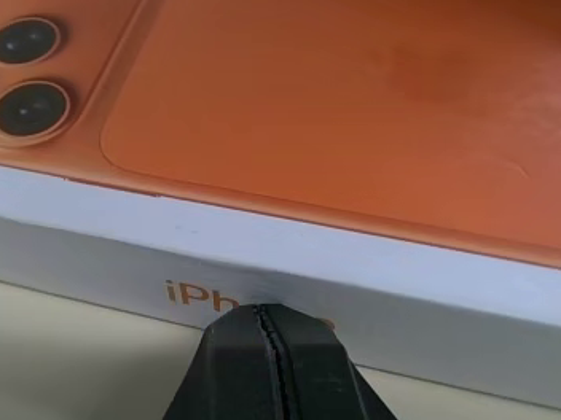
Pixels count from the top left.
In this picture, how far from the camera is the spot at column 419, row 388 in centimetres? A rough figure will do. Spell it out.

ten centimetres

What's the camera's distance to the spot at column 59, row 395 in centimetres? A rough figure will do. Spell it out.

ten centimetres

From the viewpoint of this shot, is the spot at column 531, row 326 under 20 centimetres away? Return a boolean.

true

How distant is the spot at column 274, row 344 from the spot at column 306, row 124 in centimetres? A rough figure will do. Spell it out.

four centimetres

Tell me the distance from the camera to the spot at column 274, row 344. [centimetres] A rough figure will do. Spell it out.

eight centimetres

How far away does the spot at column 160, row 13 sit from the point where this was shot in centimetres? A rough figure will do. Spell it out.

twelve centimetres

